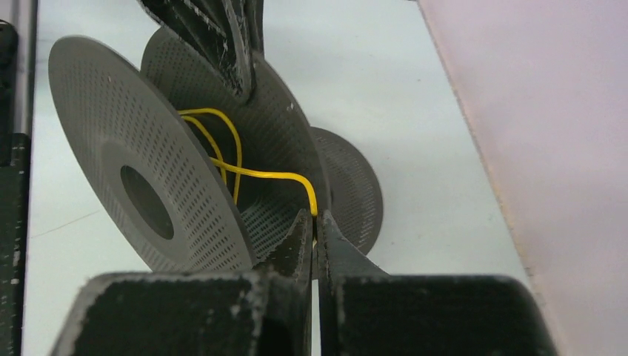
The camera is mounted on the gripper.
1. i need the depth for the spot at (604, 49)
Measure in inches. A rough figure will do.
18 inches
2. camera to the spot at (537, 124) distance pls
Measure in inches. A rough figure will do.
21 inches
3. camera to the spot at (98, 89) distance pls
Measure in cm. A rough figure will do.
16 centimeters
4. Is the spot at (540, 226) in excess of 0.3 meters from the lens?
yep
